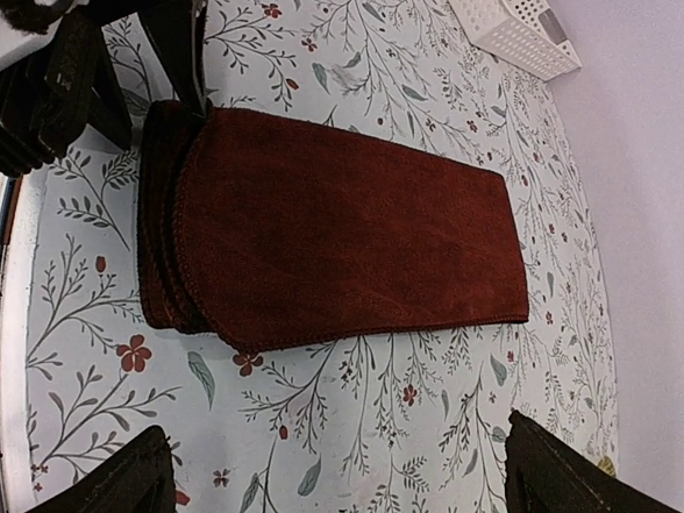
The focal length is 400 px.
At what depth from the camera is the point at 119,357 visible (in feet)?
0.566

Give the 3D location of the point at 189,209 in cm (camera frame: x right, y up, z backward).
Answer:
(-8.0, 2.4, -19.5)

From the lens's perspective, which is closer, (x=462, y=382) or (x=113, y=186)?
(x=113, y=186)

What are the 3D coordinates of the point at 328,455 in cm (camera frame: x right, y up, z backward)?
(-0.8, -12.2, -22.2)

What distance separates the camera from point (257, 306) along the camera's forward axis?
0.676 feet

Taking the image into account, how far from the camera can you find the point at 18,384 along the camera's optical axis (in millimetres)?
139

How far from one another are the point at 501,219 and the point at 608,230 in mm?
341

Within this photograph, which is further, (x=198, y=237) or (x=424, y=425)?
(x=424, y=425)

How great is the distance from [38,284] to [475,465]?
0.335m

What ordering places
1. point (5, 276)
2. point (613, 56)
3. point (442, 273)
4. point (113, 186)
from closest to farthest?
point (5, 276) < point (113, 186) < point (442, 273) < point (613, 56)

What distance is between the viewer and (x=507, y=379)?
337 mm

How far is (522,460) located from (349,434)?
0.166m

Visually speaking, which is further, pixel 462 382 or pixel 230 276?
pixel 462 382

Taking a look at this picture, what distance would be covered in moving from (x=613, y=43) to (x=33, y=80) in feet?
2.645

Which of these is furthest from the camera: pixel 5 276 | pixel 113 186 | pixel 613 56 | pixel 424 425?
pixel 613 56

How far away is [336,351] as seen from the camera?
245 mm

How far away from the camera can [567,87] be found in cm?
61.6

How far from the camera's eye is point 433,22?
44.4 centimetres

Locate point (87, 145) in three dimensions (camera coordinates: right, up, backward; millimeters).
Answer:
(-143, 62, -185)

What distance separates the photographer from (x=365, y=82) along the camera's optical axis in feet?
1.079

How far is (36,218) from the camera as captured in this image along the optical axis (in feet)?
0.532

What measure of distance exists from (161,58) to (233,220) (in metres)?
0.095

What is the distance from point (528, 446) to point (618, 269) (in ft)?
1.971
